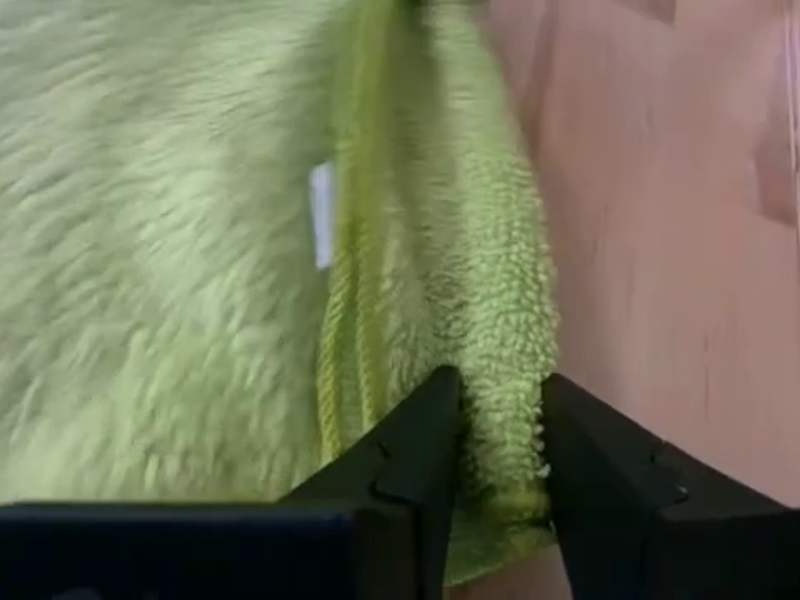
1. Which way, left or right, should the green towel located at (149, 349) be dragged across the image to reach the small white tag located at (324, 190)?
Right.
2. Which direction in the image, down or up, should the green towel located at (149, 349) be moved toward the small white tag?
Up.
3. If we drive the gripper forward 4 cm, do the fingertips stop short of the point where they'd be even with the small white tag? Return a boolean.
False
